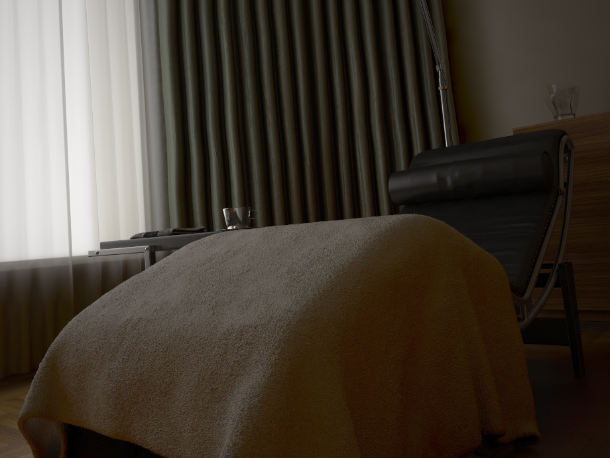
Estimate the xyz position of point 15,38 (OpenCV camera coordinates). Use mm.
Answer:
(-1201, -788, 2345)

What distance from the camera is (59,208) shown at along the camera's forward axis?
2.49 m

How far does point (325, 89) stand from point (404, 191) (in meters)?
1.07

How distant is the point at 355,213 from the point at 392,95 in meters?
0.65

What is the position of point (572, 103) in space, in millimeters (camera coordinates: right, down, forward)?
(1201, -564, 2615)

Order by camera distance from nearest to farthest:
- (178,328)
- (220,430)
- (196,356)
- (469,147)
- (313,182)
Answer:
(220,430), (196,356), (178,328), (469,147), (313,182)

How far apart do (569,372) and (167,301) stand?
139 centimetres

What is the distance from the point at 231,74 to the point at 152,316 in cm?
209

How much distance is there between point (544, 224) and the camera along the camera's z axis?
181cm

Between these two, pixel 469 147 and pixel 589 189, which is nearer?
pixel 469 147

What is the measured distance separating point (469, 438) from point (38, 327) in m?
1.93

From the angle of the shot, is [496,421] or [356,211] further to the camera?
[356,211]

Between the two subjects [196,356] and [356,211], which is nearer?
[196,356]

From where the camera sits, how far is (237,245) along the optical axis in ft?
4.07

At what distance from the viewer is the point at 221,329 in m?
0.90

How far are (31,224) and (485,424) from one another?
199 centimetres

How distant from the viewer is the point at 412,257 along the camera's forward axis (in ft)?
3.44

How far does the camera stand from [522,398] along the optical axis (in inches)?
51.6

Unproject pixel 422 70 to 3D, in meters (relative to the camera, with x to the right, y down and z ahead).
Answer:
(0.62, -0.84, 3.07)

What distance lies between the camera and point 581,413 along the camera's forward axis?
4.92 feet

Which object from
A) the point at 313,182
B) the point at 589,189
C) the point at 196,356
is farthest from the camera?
the point at 313,182

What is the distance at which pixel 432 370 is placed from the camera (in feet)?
3.47

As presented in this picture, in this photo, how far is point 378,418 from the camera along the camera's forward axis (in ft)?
3.03
